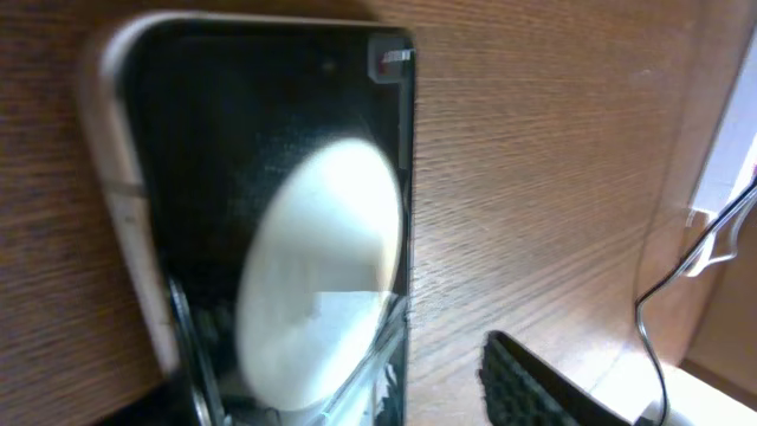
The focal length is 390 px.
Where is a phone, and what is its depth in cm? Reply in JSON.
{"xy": [221, 94], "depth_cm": 6.4}
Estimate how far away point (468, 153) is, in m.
0.131
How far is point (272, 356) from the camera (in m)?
0.082
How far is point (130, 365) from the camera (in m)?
0.083
